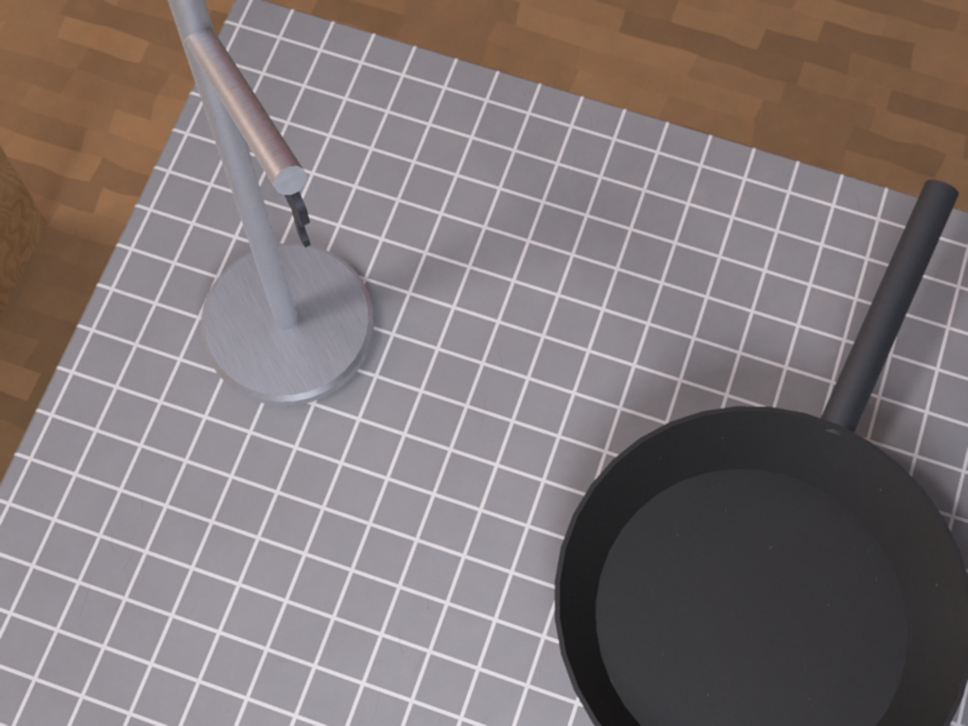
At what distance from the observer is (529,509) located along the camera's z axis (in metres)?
0.908

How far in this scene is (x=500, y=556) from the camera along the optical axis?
897 millimetres

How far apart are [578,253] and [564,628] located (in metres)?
0.259

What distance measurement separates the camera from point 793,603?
2.898ft

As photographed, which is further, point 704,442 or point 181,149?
point 181,149

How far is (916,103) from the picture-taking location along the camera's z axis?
5.611 ft

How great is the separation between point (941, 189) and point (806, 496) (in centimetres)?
20.6

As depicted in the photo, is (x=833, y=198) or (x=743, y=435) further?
(x=833, y=198)

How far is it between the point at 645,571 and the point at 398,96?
368 mm

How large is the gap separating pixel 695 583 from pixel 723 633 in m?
0.034

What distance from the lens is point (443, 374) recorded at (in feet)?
3.084

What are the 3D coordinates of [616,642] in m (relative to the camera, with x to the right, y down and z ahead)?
(0.079, 0.166, 0.875)

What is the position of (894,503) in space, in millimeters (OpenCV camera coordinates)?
(245, 84, 881)

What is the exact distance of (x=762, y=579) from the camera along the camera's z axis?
889 millimetres

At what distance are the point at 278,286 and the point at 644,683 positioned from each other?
0.319 meters

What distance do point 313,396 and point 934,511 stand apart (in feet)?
1.250

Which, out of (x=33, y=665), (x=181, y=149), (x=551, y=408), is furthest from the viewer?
(x=181, y=149)

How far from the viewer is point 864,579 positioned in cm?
88.9

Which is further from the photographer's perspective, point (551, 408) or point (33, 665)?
point (551, 408)

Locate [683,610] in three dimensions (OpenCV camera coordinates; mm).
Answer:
(120, 148, 882)

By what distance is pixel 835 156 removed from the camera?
1685 mm

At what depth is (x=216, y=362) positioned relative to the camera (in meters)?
0.928

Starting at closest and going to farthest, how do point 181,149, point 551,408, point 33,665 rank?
point 33,665 < point 551,408 < point 181,149
